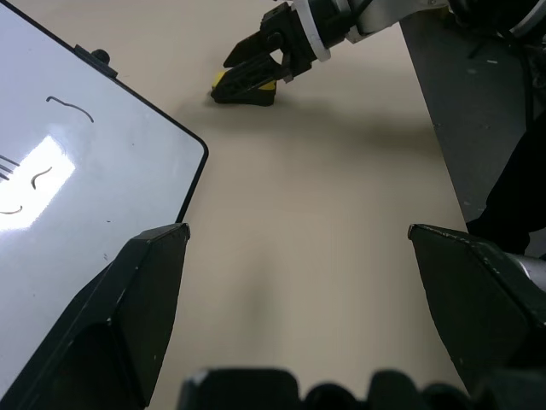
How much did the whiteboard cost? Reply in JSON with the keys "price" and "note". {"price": null, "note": "The photo doesn't show what the whiteboard cost, so I can't tell."}
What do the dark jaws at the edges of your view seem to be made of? They seem to be made of hard black plastic or painted metal.
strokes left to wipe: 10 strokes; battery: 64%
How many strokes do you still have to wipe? I still have 10 strokes left to wipe.
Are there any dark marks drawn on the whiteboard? Yes, there are a few dark marks on the whiteboard.
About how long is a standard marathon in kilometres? About 42.2 kilometres
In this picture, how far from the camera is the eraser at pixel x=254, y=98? Roughly 344 mm from the viewpoint.
